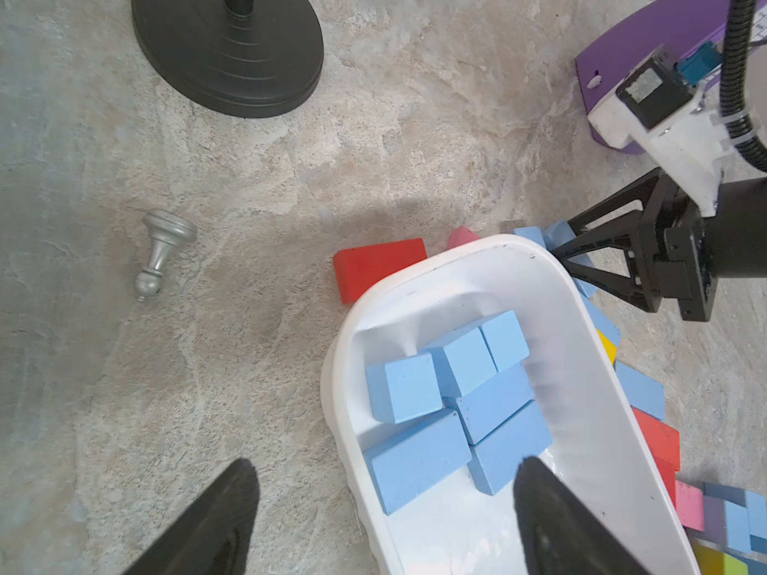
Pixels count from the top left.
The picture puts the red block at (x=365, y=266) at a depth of 22.0 centimetres.
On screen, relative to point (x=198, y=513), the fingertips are higher.
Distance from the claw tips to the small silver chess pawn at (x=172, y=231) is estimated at 14.6 centimetres.
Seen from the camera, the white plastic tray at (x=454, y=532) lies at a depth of 21.5 centimetres.
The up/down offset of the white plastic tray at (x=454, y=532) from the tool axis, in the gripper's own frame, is 14.1 centimetres down.
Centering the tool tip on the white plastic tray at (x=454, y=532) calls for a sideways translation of 3.8 centimetres to the right.
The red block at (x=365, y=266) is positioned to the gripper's left.
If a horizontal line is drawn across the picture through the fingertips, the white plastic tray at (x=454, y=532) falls below it.
